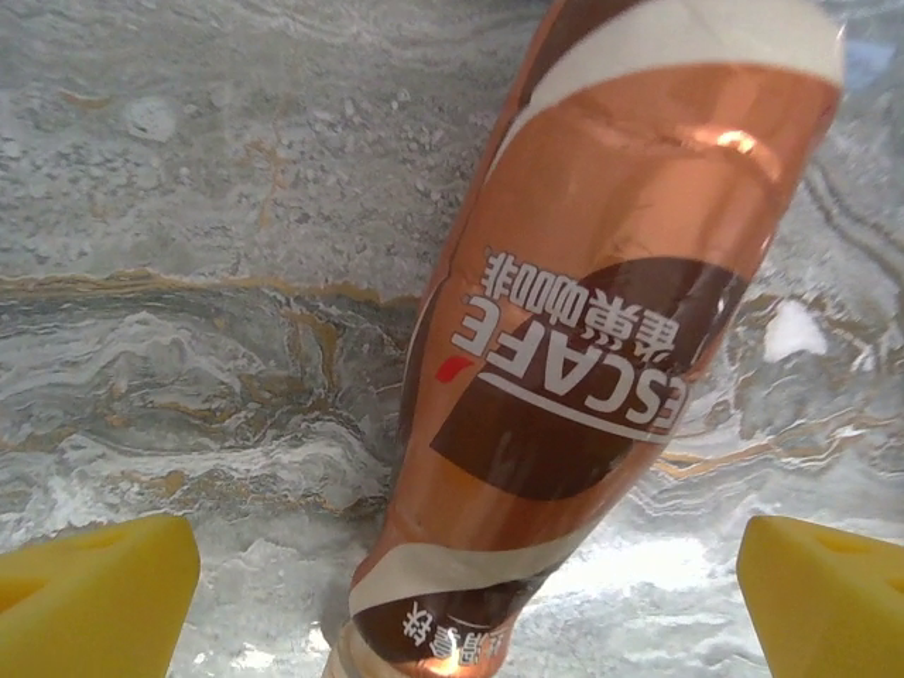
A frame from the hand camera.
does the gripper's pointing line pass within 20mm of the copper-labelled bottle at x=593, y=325 no
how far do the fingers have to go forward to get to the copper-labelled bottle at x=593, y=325 approximately 0.4in
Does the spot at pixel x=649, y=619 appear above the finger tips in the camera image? no
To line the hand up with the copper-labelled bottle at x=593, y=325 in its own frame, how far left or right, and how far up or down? right: 0.8in / up: 1.4in
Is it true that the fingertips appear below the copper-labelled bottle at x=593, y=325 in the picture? yes
